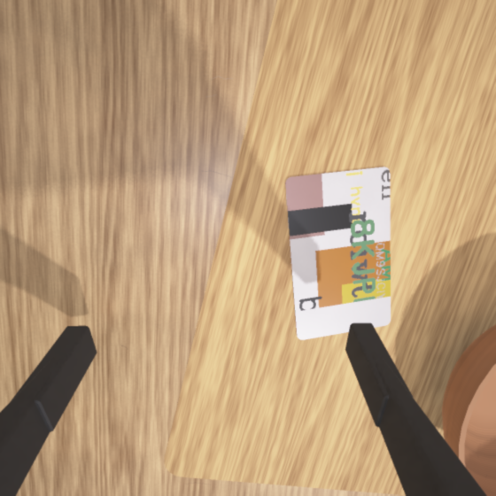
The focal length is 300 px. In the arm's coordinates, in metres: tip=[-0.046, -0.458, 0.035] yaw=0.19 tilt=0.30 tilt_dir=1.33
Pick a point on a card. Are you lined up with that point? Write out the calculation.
Card: pixel (339, 250)
Where the gripper would land: (218, 315)
Error right in the image ≈ 0.063 m
Error up in the image ≈ 0.032 m
Image right, in the arm's axes = (cos(yaw), sin(yaw)) = (cos(0.19), sin(0.19)) = (0.982, 0.189)
Image up, in the arm's axes = (-sin(yaw), cos(yaw)) = (-0.189, 0.982)
Move = error right × image right + error up × image up = 0.063 × (0.982, 0.189) + 0.032 × (-0.189, 0.982) = (0.056, 0.043) m
Goal = tip + move = (-0.046, -0.458) + (0.056, 0.043) = (0.010, -0.415) m
Length of the move = √(0.056² + 0.043²) = 0.071 m
Lined up (within 0.02 m)? 0.071 ≥ 0.02, so no
